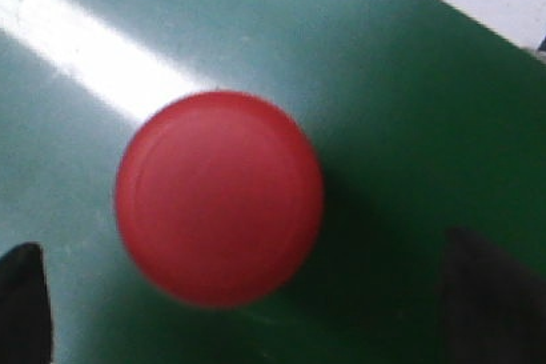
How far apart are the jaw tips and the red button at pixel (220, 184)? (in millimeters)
about 19 millimeters
